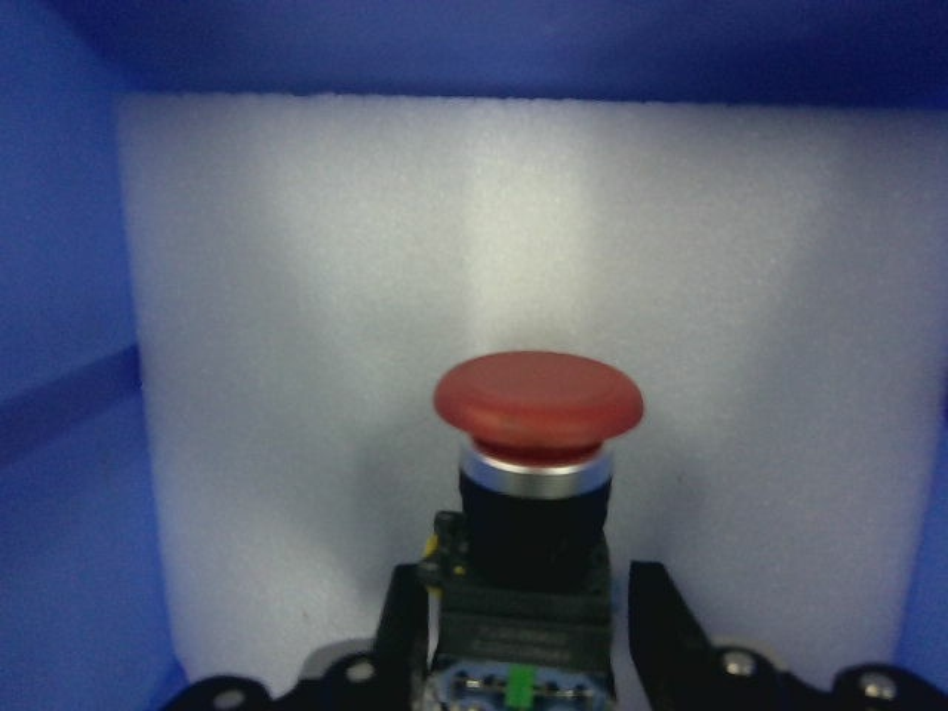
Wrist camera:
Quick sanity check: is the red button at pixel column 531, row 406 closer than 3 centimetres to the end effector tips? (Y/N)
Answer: N
